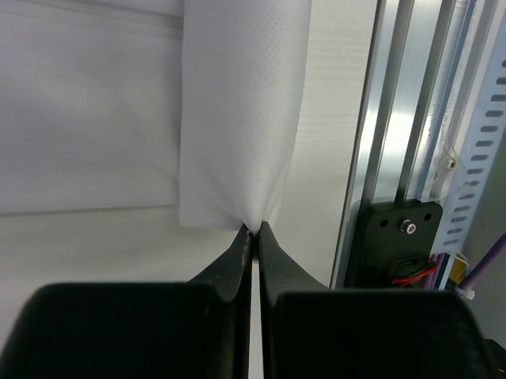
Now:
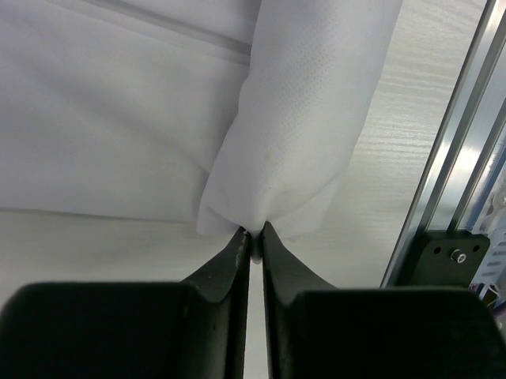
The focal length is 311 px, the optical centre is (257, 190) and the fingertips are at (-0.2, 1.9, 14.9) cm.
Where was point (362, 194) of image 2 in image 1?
[297, 171]
